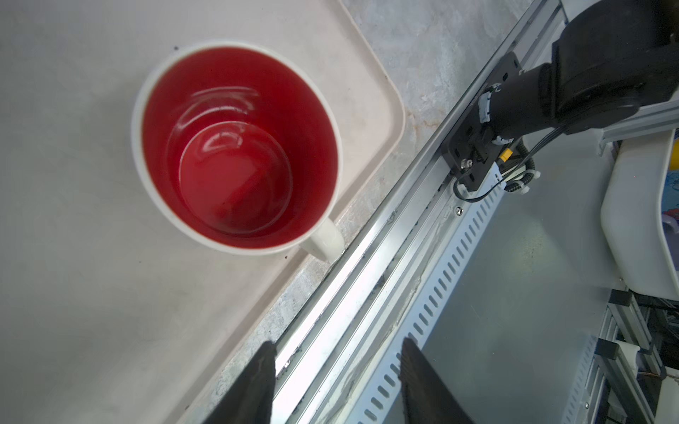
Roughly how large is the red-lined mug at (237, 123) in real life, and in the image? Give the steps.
True size ≈ 8.2 cm
Endpoints: (237, 42), (237, 253)
Apparent size = 253 - 42 = 211 px
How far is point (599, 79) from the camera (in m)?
0.192
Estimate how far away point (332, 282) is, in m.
0.211
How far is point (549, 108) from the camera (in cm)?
23.8
